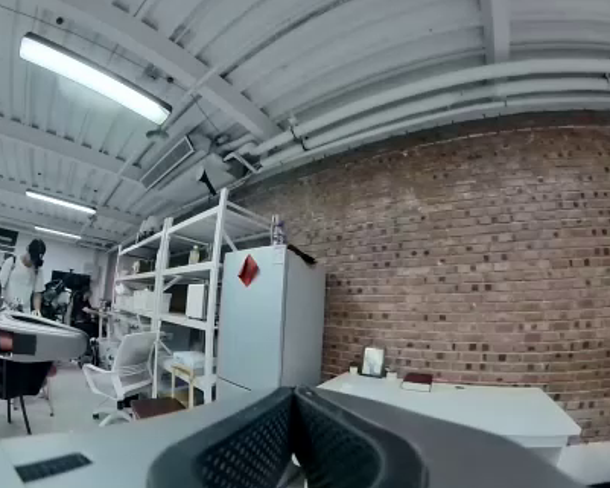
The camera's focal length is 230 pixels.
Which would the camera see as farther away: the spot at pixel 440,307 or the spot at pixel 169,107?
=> spot at pixel 169,107
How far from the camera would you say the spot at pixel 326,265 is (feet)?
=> 5.9
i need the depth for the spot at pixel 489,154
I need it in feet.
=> 4.4
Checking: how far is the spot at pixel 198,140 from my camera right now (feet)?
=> 7.0
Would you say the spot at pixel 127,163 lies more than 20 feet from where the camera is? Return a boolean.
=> false
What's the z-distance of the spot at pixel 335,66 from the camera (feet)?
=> 5.2
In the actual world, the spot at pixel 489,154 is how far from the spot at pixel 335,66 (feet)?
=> 4.2
